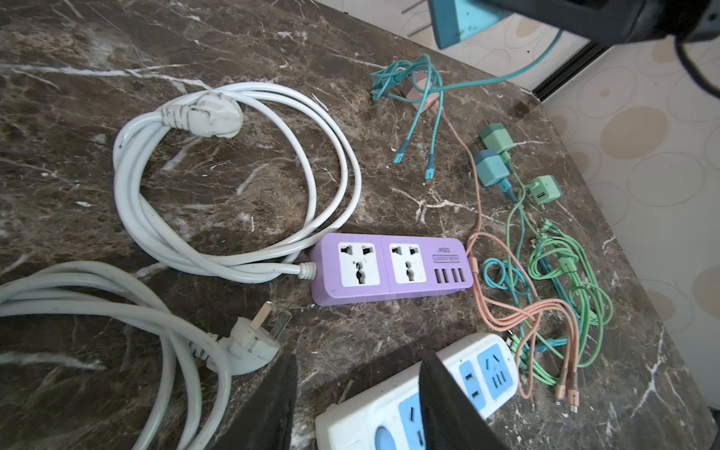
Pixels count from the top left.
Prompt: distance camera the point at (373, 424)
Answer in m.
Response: 0.165 m

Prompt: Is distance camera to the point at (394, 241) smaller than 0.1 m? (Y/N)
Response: N

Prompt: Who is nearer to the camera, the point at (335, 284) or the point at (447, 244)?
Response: the point at (335, 284)

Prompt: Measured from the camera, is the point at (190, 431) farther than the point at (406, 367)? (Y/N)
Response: N

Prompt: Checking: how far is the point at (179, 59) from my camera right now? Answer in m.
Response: 0.236 m

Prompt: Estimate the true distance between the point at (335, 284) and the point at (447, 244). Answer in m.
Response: 0.129 m

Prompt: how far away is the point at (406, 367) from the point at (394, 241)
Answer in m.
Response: 0.104 m

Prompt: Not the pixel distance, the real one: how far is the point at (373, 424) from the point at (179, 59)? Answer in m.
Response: 0.328 m

